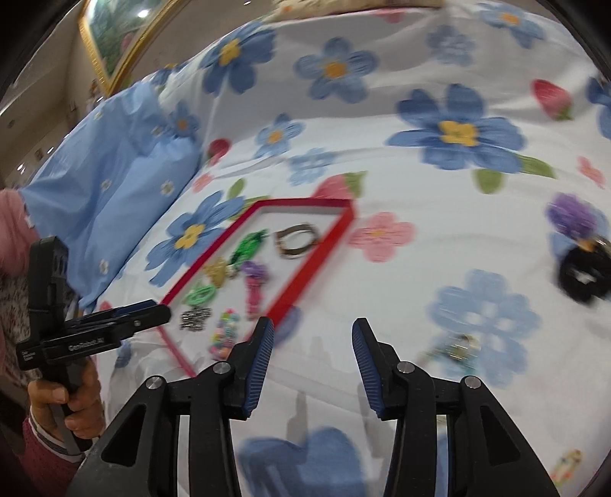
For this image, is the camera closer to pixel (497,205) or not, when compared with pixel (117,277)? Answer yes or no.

yes

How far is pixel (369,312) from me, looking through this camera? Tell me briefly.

About 20.7 centimetres.

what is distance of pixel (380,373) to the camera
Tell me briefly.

Estimated at 7.6 centimetres.

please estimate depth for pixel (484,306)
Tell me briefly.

That's 16.3 centimetres.

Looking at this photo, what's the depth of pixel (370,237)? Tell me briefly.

27.5 centimetres.

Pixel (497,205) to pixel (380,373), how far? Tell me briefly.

Somewhere around 27.7 centimetres.

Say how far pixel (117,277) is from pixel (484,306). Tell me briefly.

It comes to 76.0 centimetres.

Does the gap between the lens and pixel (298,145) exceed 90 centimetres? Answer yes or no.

no

